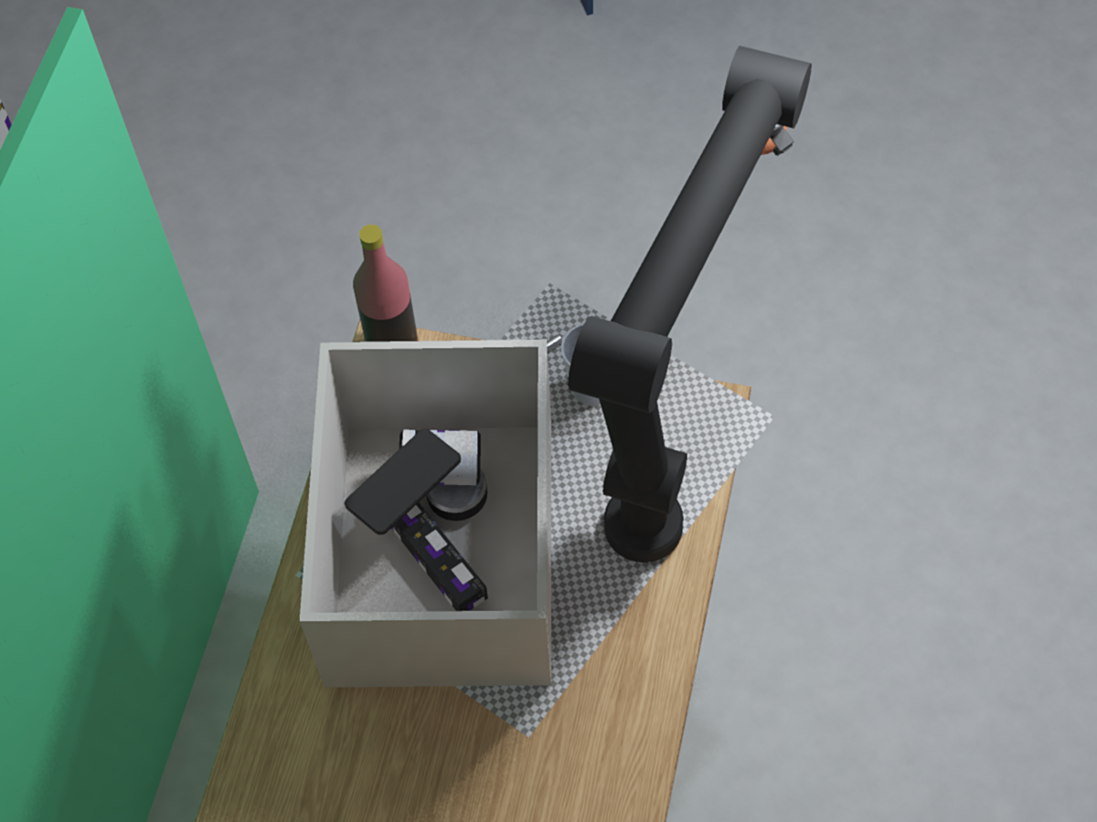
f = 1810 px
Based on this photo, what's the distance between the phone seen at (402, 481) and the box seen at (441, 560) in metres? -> About 0.12 metres.
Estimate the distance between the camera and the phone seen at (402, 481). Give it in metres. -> About 2.40 metres.
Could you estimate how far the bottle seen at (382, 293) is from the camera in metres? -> About 2.47 metres.
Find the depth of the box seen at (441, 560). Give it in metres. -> About 2.44 metres.
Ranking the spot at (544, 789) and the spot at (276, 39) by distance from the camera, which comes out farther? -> The spot at (276, 39).
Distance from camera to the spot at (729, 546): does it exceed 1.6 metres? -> Yes.
